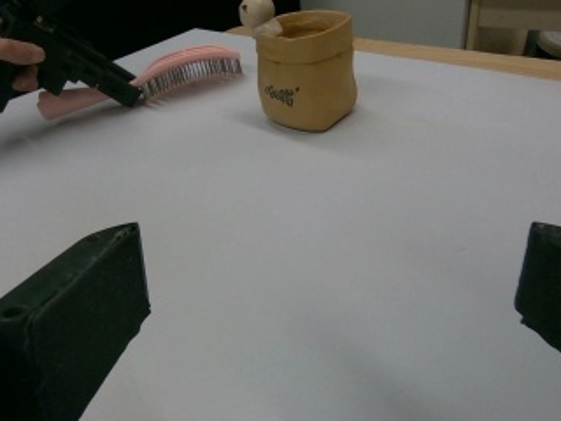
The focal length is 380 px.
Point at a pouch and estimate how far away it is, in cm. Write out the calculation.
Position in the image: (307, 72)
Endpoints: (257, 74), (352, 69)
Apparent span = sqrt((352 - 257)^2 + (74 - 69)^2) = 95 px
Physical span ≈ 7.6 cm
Distance = focal length * physical span / apparent span = 380 * 7.6 / 95 = 30.4 cm
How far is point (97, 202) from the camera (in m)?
0.289
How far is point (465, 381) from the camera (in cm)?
14.9
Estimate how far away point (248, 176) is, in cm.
28.5
